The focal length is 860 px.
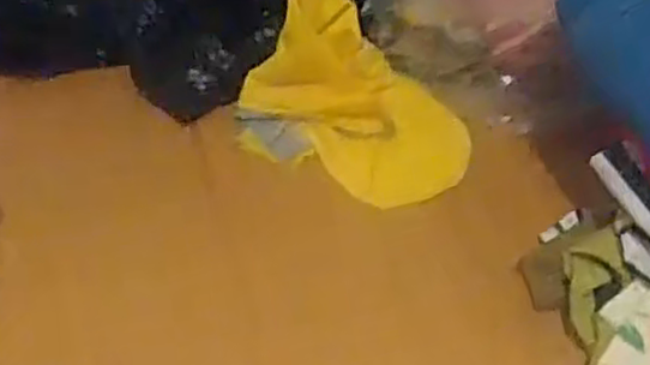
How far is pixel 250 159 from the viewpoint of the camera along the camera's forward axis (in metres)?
0.629

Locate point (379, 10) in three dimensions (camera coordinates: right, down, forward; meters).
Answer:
(0.042, -0.134, 0.672)

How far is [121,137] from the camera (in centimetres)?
65.4

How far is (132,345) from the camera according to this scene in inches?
20.95

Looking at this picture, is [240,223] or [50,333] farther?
[240,223]

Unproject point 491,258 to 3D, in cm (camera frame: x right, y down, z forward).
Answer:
(10.7, 4.9, 55.5)

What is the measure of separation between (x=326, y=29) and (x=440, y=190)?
14.6cm

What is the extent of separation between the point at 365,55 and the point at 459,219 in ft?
0.495

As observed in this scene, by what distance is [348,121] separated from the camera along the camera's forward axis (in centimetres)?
63.3

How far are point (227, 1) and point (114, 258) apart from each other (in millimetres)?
216

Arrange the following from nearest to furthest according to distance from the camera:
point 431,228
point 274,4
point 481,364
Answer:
point 481,364 → point 431,228 → point 274,4

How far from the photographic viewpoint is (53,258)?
1.886 ft

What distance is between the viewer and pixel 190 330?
54.3 centimetres

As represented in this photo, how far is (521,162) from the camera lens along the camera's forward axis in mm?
612

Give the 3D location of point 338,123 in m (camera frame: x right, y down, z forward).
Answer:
(0.010, -0.043, 0.633)

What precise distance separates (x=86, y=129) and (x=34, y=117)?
0.140 ft

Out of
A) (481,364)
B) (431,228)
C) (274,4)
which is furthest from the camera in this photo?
(274,4)

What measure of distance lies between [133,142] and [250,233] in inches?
5.05

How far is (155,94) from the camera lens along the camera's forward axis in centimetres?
67.8

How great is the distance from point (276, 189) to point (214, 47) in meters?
0.134

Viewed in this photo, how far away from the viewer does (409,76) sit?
67.3cm

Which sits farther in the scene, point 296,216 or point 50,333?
point 296,216

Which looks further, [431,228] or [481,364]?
[431,228]
